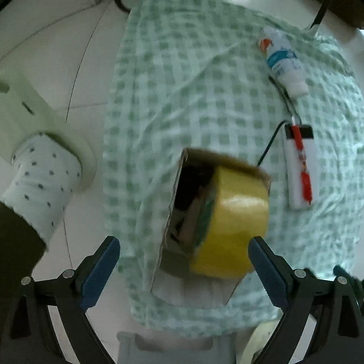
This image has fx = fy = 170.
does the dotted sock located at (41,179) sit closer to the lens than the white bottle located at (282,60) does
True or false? true
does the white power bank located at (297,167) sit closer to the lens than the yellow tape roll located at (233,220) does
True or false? false
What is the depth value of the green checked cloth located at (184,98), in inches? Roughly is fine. It's roughly 10 inches from the lens.
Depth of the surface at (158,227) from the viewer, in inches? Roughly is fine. Close to 10 inches.
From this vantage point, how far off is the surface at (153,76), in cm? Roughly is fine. Looks like 24 centimetres.
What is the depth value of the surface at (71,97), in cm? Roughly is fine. I'd say 25 centimetres.
